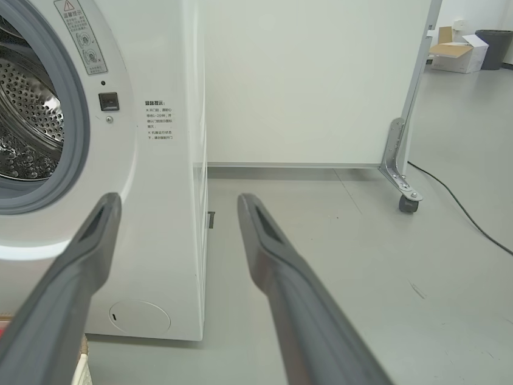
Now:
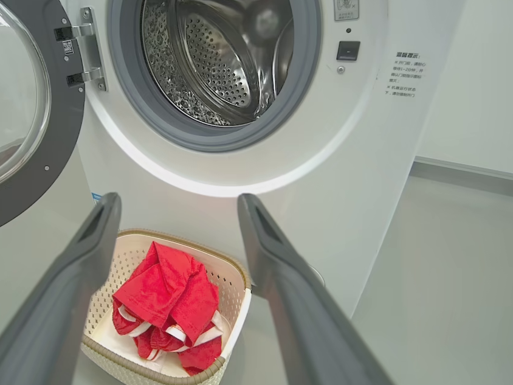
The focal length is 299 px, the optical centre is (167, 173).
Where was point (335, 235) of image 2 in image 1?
[157, 271]
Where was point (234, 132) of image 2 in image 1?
[38, 189]
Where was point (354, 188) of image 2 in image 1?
[156, 226]
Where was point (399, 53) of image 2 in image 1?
[146, 102]
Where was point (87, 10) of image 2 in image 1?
out of view
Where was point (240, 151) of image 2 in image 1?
[48, 207]
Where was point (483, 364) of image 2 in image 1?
hidden
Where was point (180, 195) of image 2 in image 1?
[2, 265]
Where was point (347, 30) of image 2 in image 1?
[102, 83]
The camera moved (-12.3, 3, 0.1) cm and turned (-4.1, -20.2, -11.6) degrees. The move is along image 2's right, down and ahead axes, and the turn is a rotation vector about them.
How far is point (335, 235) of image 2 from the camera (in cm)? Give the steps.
Match in image 1: (157, 271)
Lens distortion: small
Corrected for the turn = (157, 271) rotated by (4.1, 20.2, 11.6) degrees = (246, 258)
Shift in x = 246 - 335 = -89 px
Pixels from centre = 246 - 167 = 79 px
Depth = (focal length * move right - pixels from centre * move ahead) / shift = (299 * (-12.3) - 79 * 0.1) / (-89) = (-3677.7 - 7.9) / (-89) = -3685.6 / (-89) = 41.4 cm
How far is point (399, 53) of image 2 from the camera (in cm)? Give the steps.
Match in image 1: (146, 102)
Lens distortion: too large to triangulate
Depth by eye ≈ 27.9 cm
